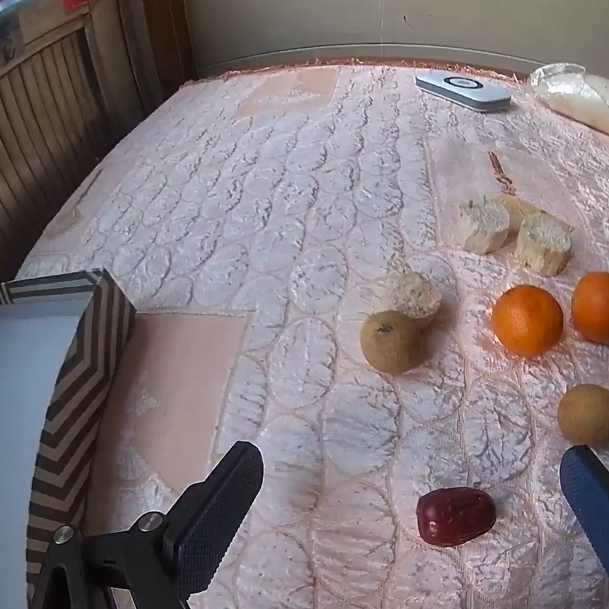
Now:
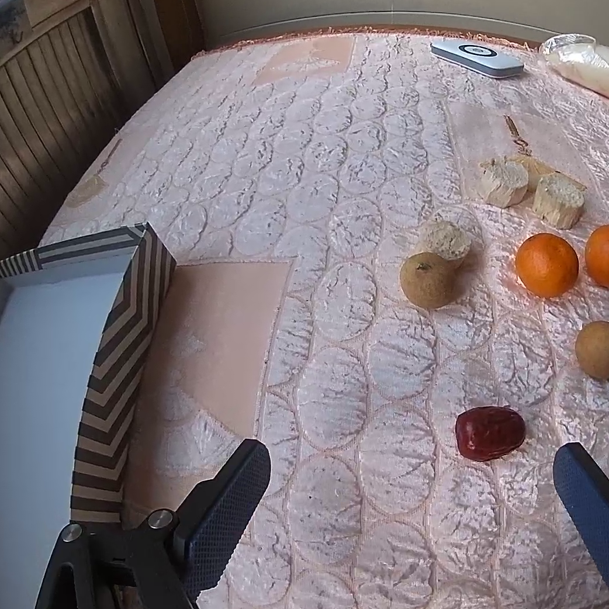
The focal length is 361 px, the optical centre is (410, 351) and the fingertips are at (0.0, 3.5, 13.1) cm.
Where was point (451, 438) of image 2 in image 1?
[413, 520]
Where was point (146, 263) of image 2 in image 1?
[102, 312]
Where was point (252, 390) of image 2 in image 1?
[202, 457]
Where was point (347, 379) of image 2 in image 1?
[301, 451]
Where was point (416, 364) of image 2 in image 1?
[376, 437]
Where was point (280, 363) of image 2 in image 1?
[231, 430]
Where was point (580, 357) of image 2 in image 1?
[563, 426]
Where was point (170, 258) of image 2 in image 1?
[130, 305]
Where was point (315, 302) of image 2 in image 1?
[270, 363]
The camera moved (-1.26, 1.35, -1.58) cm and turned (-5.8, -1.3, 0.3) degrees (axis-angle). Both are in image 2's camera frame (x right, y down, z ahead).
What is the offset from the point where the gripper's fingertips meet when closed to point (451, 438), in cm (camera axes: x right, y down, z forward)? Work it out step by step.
Match in image 1: (413, 520)
Lens distortion: too large to triangulate
Depth by eye ≈ 14.4 cm
Right of the camera = (x − centre x) × depth / focal length = (451 − 410) × 14.4 / 361 = 1.6 cm
Down from the camera = (y − centre y) × depth / focal length = (438 − 351) × 14.4 / 361 = 3.5 cm
Offset = (right, down, depth) − fingertips = (1.6, 3.5, 14.4) − (0.0, 3.5, 13.1) = (1.6, 0.0, 1.3) cm
Would closing now pinch that exact spot? maybe
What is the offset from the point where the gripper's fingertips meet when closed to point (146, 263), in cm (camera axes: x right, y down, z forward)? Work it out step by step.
Match in image 1: (102, 312)
Lens distortion: too large to triangulate
Depth by eye ≈ 14.0 cm
Right of the camera ≈ -13.1 cm
Down from the camera ≈ -4.4 cm
Offset = (right, down, depth) − fingertips = (-13.1, -4.4, 14.0) − (0.0, 3.5, 13.1) = (-13.1, -7.9, 0.9) cm
Would closing now pinch that exact spot? no
